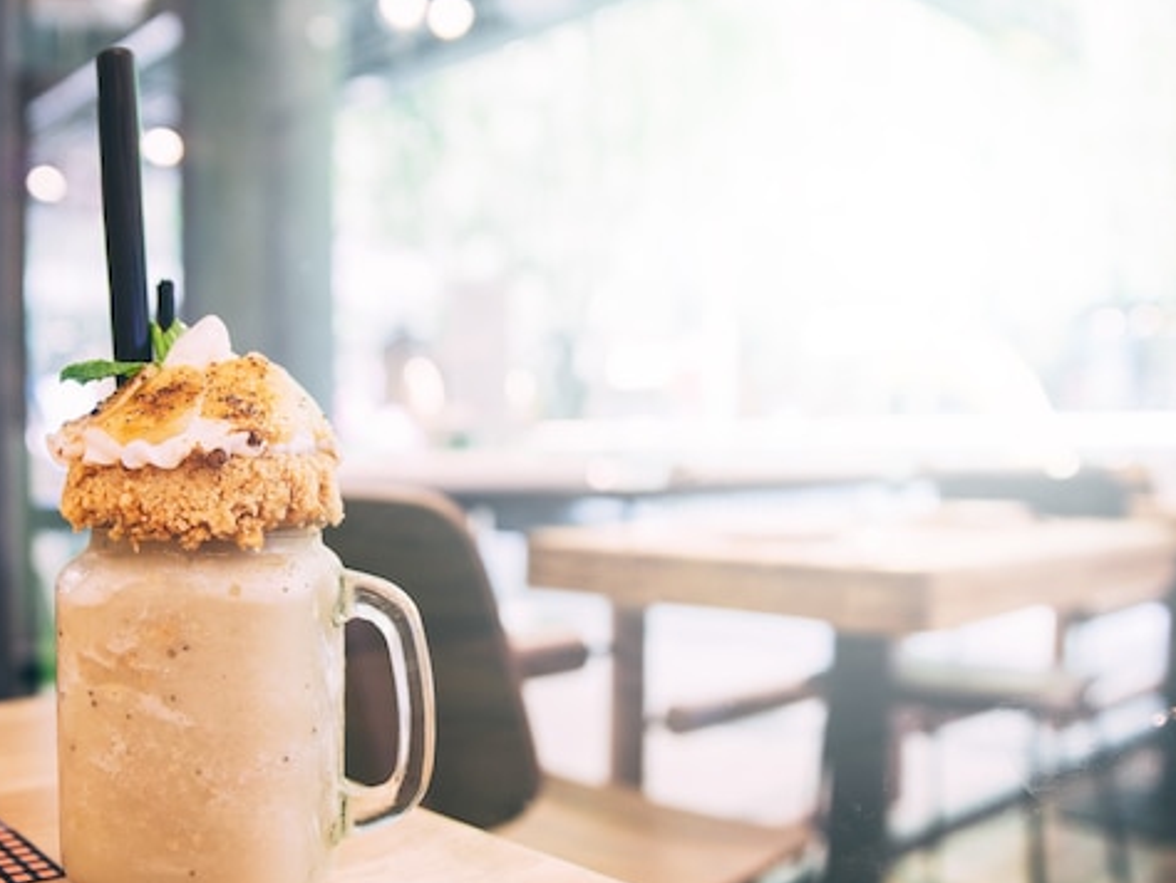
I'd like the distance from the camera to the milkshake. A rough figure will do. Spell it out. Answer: fifty-three centimetres
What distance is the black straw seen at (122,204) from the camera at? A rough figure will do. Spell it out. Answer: fifty-seven centimetres
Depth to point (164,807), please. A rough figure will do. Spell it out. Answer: fifty-three centimetres
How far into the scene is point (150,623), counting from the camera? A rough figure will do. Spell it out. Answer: fifty-three centimetres
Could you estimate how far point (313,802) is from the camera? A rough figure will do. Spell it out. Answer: fifty-five centimetres
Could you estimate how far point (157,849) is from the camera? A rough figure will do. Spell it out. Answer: fifty-three centimetres
